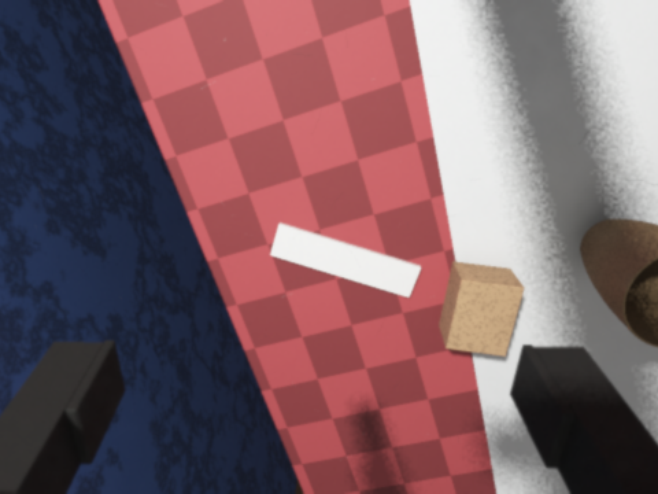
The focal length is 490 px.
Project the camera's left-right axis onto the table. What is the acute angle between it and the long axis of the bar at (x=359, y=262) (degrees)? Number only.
17
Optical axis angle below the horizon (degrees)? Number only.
69
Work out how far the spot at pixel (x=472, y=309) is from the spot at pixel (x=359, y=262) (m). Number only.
0.10
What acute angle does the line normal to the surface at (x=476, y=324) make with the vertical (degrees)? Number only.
0
